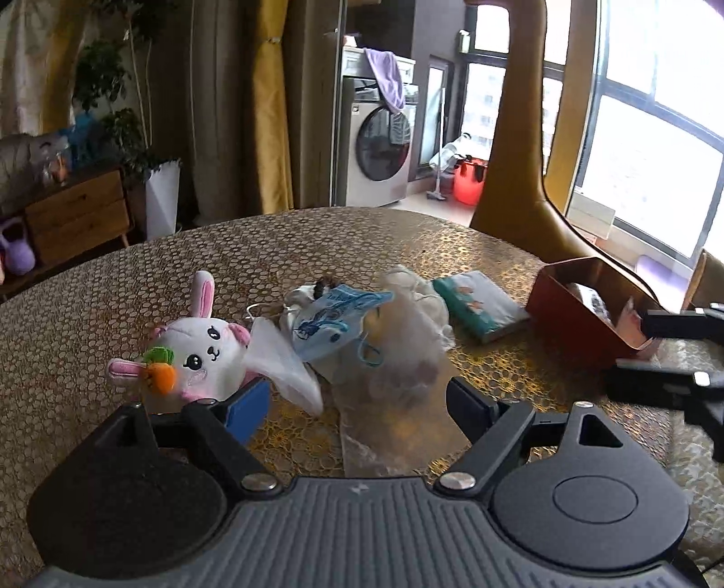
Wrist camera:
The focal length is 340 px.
the depth at point (595, 204)? Reply in plain English.
Answer: By my estimate, point (595, 204) is 1.79 meters from the camera.
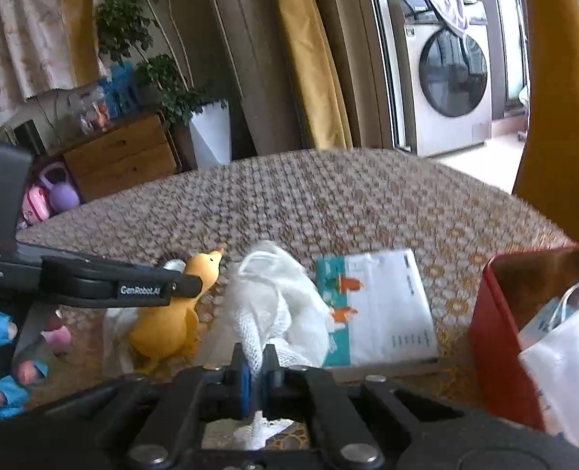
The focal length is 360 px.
the depth at point (90, 129)? Reply in plain English.
Answer: By my estimate, point (90, 129) is 1.52 meters from the camera.
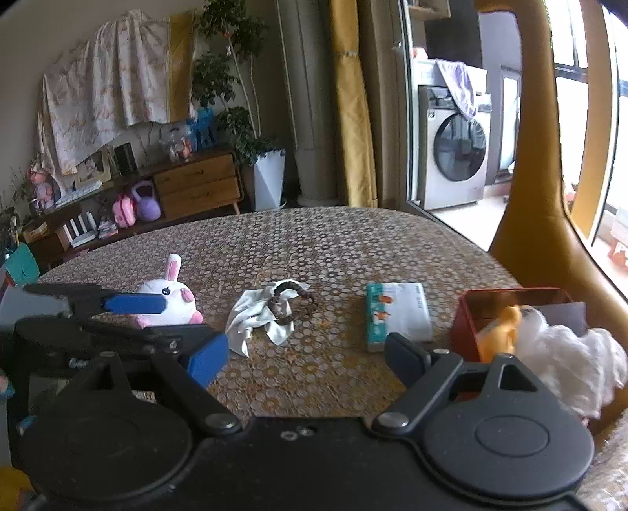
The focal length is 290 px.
the depth at point (103, 468)? Reply in plain English.
Answer: By my estimate, point (103, 468) is 0.03 meters from the camera.
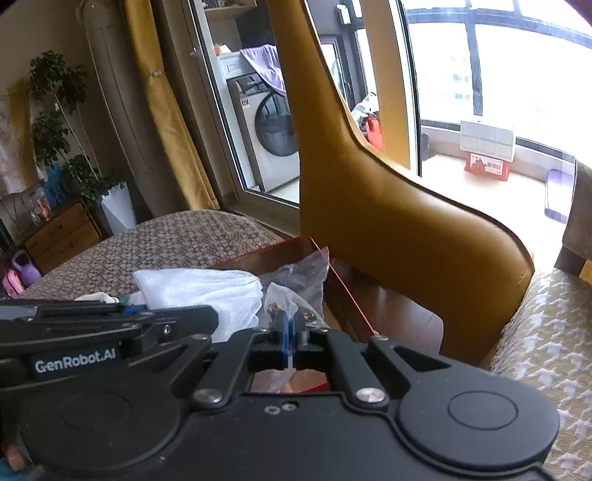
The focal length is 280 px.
the depth at point (161, 232)? Reply in plain English.
Answer: By my estimate, point (161, 232) is 0.57 meters from the camera.
